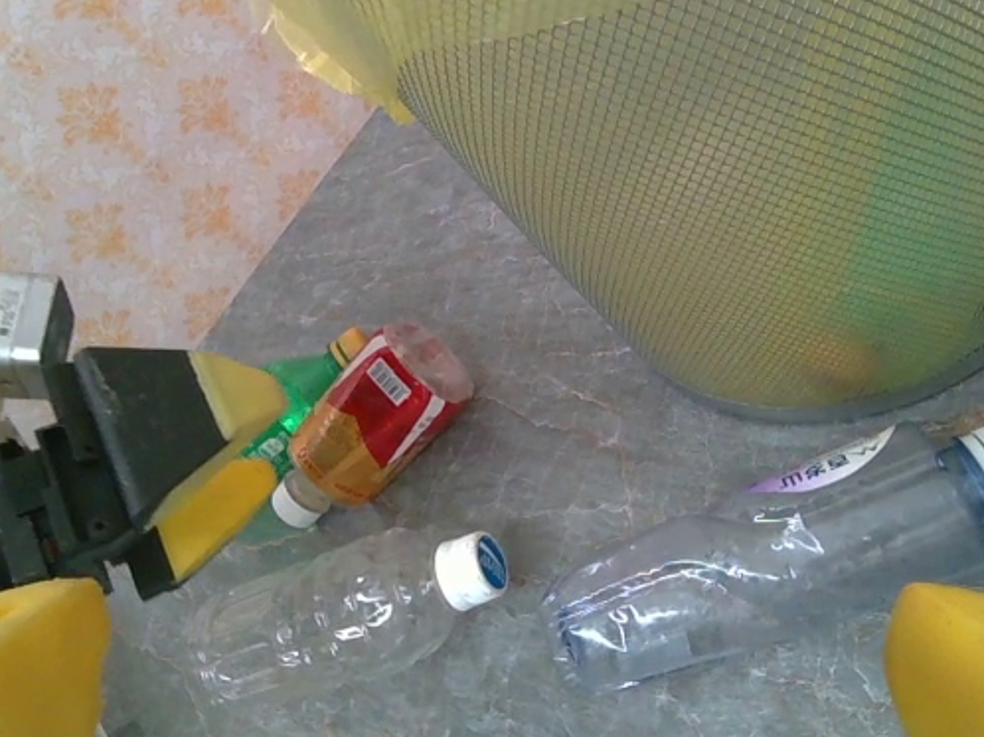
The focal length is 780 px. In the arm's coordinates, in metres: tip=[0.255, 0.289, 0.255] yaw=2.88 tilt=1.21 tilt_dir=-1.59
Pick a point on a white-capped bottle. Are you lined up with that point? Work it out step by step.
White-capped bottle: at (352, 605)
Going straight down, the gripper lands: below the image
Offset right in the image ≈ -0.228 m
Offset up in the image ≈ 0.112 m
Image right, in the arm's axes = (cos(yaw), sin(yaw)) = (cos(2.88), sin(2.88)) = (-0.966, 0.259)
Image up, in the arm's axes = (-sin(yaw), cos(yaw)) = (-0.259, -0.966)
Move = offset right * image right + offset up * image up = -0.228 * (-0.966, 0.259) + 0.112 * (-0.259, -0.966) = (0.191, -0.167) m
Goal = tip + move = (0.255, 0.289) + (0.191, -0.167) = (0.446, 0.122) m
Length of the move = sqrt(0.191^2 + (-0.167)^2) = 0.254 m
Lined up (within 0.02 m)? 0.254 >= 0.02, so no
